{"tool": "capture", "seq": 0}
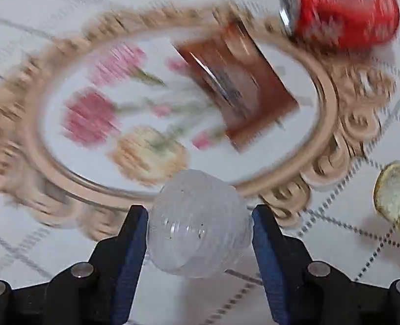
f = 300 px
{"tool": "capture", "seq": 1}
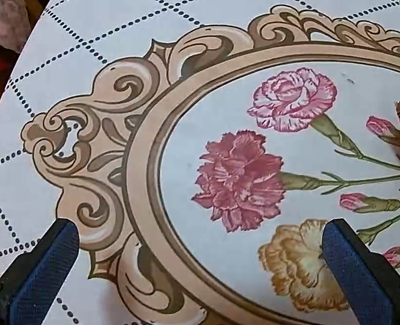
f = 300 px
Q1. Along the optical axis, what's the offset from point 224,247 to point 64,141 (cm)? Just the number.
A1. 2.5

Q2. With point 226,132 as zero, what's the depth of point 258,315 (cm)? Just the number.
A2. -2.4

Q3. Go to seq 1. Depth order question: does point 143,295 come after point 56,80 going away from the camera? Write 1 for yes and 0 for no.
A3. 0

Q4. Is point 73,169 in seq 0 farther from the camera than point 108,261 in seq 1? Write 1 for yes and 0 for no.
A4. 1

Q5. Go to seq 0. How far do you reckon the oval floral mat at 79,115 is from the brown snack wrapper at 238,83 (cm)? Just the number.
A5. 11.8

